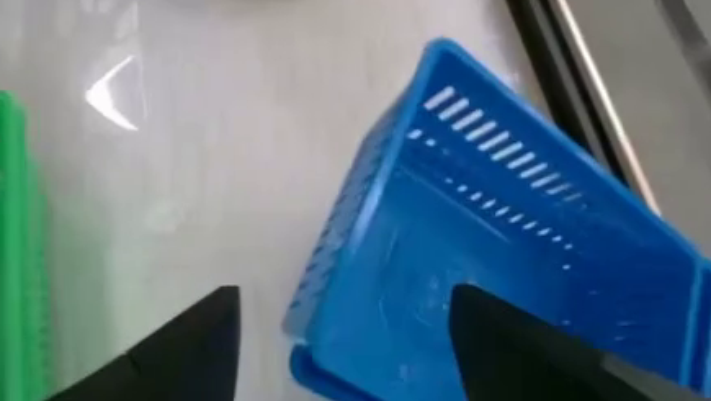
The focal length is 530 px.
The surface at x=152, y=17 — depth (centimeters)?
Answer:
approx. 30.9 cm
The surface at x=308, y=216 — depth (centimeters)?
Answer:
approx. 27.3 cm
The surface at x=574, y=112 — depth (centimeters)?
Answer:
approx. 31.1 cm
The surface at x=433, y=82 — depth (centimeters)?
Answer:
approx. 18.7 cm
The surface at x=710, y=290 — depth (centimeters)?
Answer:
approx. 22.8 cm
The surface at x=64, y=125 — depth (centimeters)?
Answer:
approx. 27.2 cm
